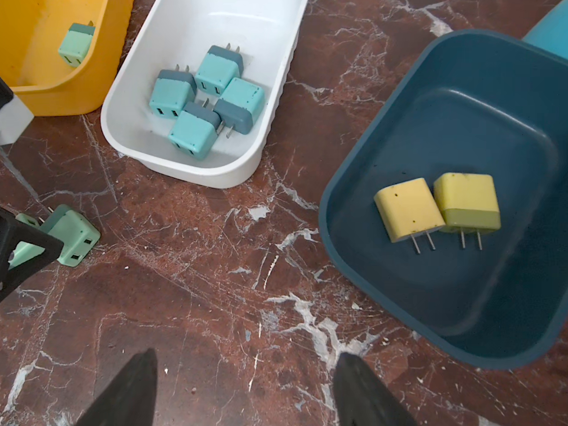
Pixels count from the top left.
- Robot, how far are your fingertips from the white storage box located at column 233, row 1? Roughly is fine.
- 0.40 metres.
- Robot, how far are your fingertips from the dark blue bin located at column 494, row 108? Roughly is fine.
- 0.35 metres.
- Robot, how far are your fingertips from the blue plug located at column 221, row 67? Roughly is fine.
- 0.31 metres.
